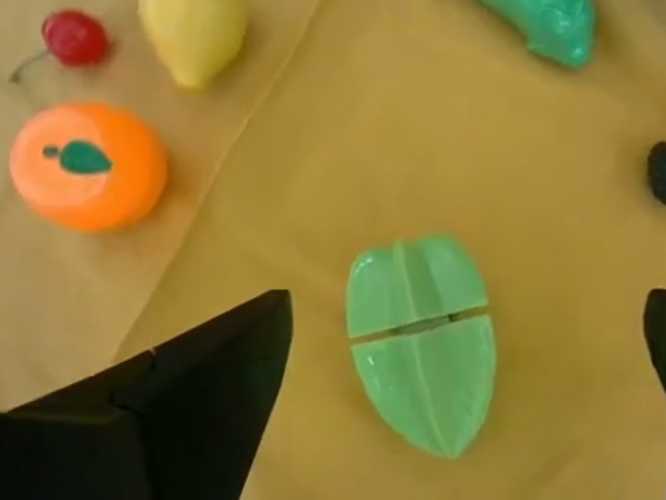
You're looking through the wrist camera. How would you move to aim straight at the green star fruit seen at <423, 347>? Report lengths in centimetres. 0.5 cm left, then 4.4 cm down
Along the direction of approach, how far does the green star fruit seen at <423, 347> lie ahead of the tips? Report lengths in centimetres. Around 5.4 cm
Along the approach vector, what's the offset from the TCP to the yellow cloth seen at <372, 144>? Report lengths in centimetres. Around 12.3 cm
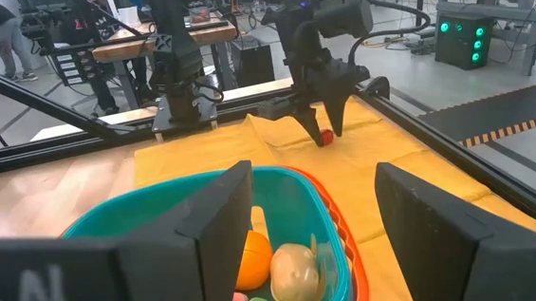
You're looking through the wrist camera. How would you move to aim straight at the basket seen at <154, 208>? Report lengths in centimetres. 13.5 cm left, then 11.5 cm down
Along the direction of approach, how far does the pepper seen at <325, 137> lie ahead of the tips? Report lengths in centimetres. Around 36.7 cm
Along the approach vector, what's the offset from the TCP to the basket seen at <154, 208>? Report lengths in centimetres. Around 14.6 cm
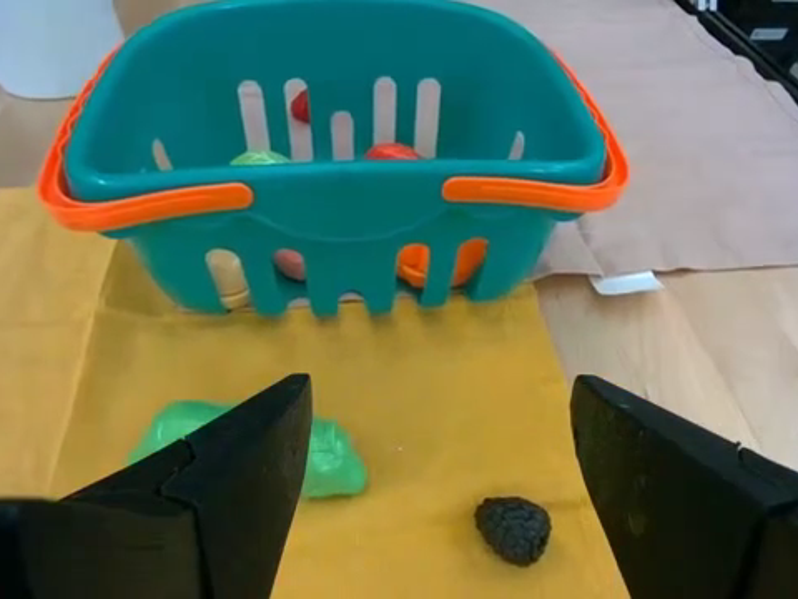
You're looking through the wrist camera. How would you move to aim straight at the basket seen at <526, 188>? Report lengths in centimetres. 3.5 cm right, then 2.9 cm up
Along the direction of approach, how far does the basket seen at <526, 188> lie ahead of the tips? Report lengths in centimetres. Around 9.6 cm
